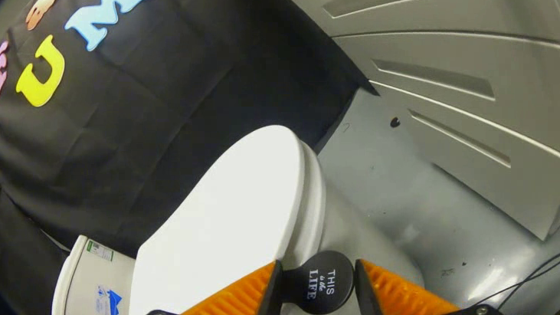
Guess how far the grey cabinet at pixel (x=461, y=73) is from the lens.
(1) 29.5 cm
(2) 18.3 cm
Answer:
(2) 18.3 cm
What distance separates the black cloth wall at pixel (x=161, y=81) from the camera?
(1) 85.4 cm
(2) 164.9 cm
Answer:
(1) 85.4 cm
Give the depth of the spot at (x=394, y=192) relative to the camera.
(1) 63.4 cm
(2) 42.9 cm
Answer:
(1) 63.4 cm
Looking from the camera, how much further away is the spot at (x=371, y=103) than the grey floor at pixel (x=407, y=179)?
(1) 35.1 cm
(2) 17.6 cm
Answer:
(1) 35.1 cm
